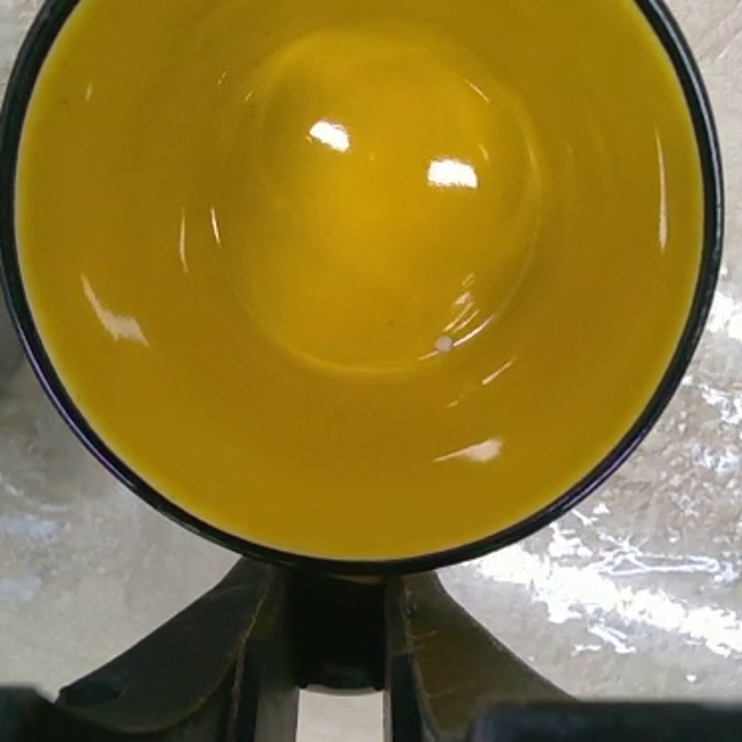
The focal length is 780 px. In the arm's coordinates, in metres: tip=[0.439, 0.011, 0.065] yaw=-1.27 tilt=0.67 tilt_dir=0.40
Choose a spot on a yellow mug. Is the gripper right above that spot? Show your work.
Yellow mug: pixel (368, 233)
Spot straight below the gripper: (344, 542)
Error right in the picture ~ 0.004 m
Error up in the picture ~ 0.058 m
Picture right, in the arm's axes = (cos(yaw), sin(yaw)) = (cos(-1.27), sin(-1.27)) = (0.296, -0.955)
Picture up, in the arm's axes = (-sin(yaw), cos(yaw)) = (0.955, 0.296)
Move = error right * picture right + error up * picture up = 0.004 * (0.296, -0.955) + 0.058 * (0.955, 0.296) = (0.057, 0.013) m
Target = tip + move = (0.439, 0.011) + (0.057, 0.013) = (0.496, 0.024) m
Length of the move = sqrt(0.057**2 + 0.013**2) = 0.058 m
Lined up (within 0.02 m)? 0.058 >= 0.02, so no
